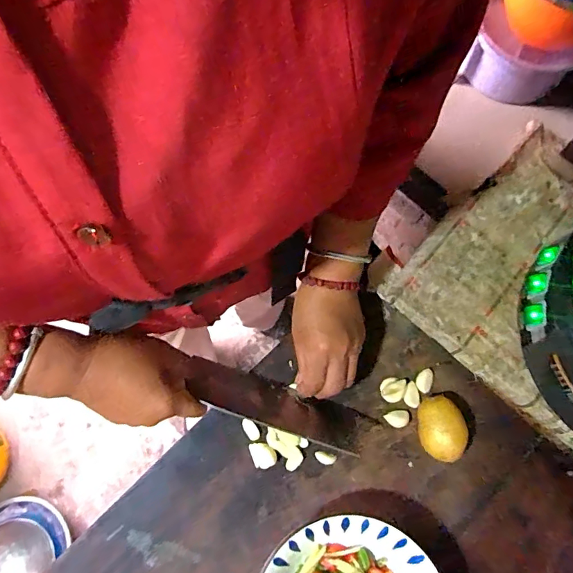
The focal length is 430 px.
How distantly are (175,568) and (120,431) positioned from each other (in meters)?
0.891

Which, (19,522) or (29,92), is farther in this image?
(19,522)

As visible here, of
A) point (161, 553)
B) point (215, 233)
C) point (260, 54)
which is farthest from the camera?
point (161, 553)

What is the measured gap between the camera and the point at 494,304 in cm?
47.3

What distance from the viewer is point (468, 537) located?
1.453 feet

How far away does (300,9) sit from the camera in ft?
0.476

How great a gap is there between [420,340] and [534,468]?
177 millimetres

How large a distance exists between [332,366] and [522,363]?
202 mm

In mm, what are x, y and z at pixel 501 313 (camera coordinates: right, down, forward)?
(236, 29, 470)

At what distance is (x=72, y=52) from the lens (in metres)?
0.128

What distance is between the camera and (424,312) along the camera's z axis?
18.66 inches

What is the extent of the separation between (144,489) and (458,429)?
1.109 ft

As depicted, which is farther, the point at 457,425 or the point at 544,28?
the point at 544,28

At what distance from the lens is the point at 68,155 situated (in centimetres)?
14.4

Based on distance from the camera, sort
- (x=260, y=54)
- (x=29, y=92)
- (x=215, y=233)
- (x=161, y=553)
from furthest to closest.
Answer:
(x=161, y=553)
(x=215, y=233)
(x=260, y=54)
(x=29, y=92)

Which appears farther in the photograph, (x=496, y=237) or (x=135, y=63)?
(x=496, y=237)

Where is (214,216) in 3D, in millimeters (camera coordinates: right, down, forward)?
(-32, -32, 193)

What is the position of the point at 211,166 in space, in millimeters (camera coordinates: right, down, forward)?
(-30, -47, 169)

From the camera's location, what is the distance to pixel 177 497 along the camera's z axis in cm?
45.8

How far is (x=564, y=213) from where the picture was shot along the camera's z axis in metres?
0.505

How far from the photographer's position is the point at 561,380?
39.7 centimetres

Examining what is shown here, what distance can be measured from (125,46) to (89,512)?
126.9 centimetres

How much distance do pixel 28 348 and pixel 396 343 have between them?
0.373 m
